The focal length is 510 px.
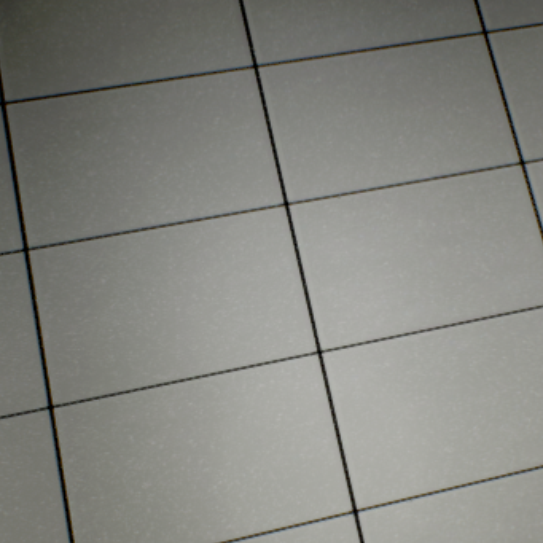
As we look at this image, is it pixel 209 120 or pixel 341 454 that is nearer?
pixel 341 454

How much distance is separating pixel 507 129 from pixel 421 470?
1176 mm

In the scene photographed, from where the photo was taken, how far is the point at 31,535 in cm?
137

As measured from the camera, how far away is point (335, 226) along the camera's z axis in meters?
1.67

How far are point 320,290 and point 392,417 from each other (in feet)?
1.49

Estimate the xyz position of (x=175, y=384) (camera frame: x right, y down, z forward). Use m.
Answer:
(-0.29, 0.35, 1.51)

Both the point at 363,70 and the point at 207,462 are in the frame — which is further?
the point at 363,70

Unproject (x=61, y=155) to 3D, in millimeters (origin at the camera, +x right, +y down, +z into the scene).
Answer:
(-660, -350, 1686)

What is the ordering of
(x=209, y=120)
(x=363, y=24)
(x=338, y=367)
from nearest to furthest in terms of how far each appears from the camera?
(x=338, y=367) < (x=209, y=120) < (x=363, y=24)

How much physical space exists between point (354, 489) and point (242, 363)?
51cm

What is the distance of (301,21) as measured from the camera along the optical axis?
6.11 feet

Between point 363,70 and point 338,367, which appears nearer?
point 338,367

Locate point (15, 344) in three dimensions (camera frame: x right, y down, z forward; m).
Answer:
(-0.76, 0.23, 1.52)

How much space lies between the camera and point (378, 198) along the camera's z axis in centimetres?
170

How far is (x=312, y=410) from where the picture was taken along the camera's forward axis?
150 cm

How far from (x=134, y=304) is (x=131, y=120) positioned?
1.99 ft

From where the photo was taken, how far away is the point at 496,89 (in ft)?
6.01

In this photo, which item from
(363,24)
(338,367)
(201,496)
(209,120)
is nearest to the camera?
(201,496)

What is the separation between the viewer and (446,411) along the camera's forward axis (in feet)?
4.99

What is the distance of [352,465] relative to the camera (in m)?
1.46

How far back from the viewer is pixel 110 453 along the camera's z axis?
1443mm

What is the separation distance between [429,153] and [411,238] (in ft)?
0.99

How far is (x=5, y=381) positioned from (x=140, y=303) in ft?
1.48
